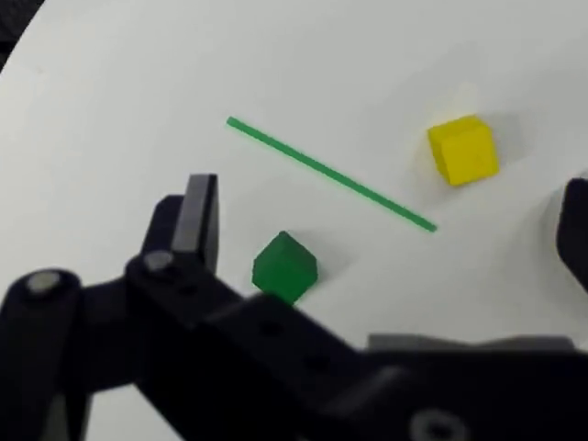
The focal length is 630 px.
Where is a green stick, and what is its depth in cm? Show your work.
Pixel: (332, 173)
Opposite edges: (227, 118), (435, 229)
Size in pixels = sqrt((435 - 227)**2 + (229 - 118)**2) = 236 px
Physical size ~ 25.2 cm
Depth = focal length * physical size / size in pixels = 630 * 25.2 / 236 = 67.3 cm
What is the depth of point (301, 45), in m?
0.628
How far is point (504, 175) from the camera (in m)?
0.657
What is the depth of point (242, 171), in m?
0.661
